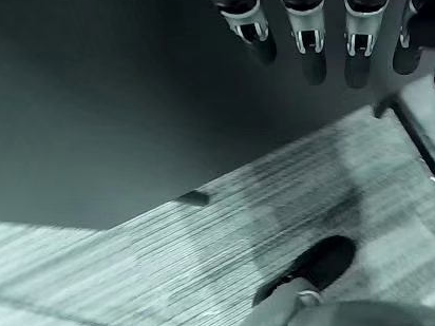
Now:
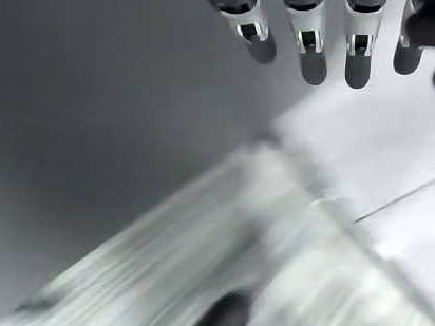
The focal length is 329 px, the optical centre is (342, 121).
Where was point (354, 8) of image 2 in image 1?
on the gripper
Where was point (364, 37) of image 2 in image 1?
on the gripper
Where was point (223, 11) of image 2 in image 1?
on the gripper
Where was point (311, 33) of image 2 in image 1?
on the gripper
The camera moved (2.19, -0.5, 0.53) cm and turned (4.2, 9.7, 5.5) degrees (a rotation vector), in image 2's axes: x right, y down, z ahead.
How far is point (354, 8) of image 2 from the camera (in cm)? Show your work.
Match in image 1: it moves with the camera, so can't triangulate
Estimated depth ≈ 14.6 cm
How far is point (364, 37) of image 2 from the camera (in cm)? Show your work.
Match in image 1: it moves with the camera, so can't triangulate
Estimated depth ≈ 16.5 cm
